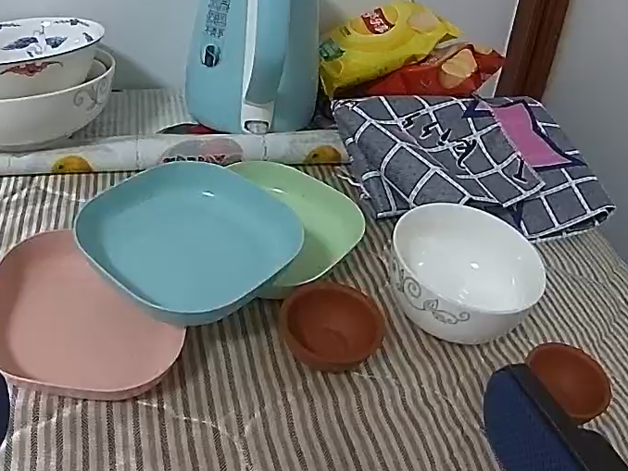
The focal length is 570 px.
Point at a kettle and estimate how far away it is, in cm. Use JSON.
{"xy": [255, 44], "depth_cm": 52.5}
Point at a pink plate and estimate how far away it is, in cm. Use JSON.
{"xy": [54, 324], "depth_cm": 37.7}
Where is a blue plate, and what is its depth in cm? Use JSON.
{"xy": [188, 236], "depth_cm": 41.6}
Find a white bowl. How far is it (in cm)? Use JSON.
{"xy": [466, 274], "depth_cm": 43.2}
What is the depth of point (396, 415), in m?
0.348
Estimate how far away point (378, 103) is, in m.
0.558
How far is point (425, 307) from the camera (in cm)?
36.8
